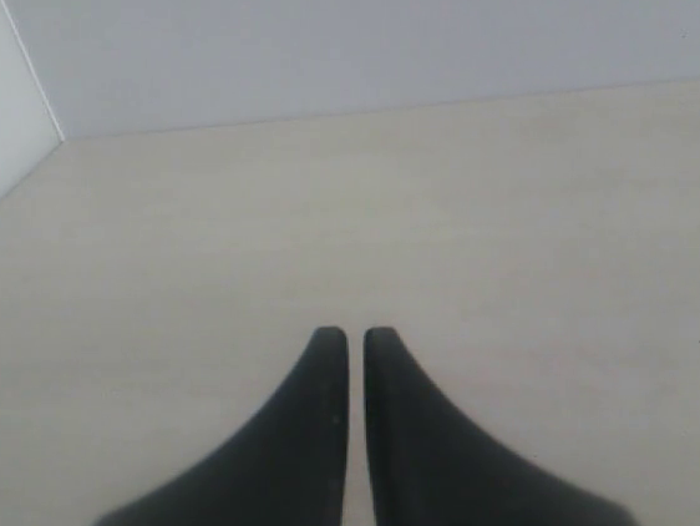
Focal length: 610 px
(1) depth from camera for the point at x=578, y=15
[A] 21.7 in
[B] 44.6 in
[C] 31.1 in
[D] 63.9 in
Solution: [A] 21.7 in
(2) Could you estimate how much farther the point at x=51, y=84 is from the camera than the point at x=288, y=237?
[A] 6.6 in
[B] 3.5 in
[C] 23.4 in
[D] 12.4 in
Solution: [A] 6.6 in
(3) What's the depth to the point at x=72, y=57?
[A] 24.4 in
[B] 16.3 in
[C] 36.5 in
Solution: [A] 24.4 in
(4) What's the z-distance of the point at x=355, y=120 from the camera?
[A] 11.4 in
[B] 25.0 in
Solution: [B] 25.0 in
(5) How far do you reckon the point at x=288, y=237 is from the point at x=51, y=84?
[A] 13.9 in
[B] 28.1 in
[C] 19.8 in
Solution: [A] 13.9 in
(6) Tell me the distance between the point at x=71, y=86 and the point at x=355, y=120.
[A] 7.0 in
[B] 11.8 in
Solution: [B] 11.8 in
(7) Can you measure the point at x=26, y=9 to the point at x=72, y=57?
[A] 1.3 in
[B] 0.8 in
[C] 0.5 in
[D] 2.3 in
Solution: [D] 2.3 in
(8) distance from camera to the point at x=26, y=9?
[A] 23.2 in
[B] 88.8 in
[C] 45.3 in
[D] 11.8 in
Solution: [A] 23.2 in
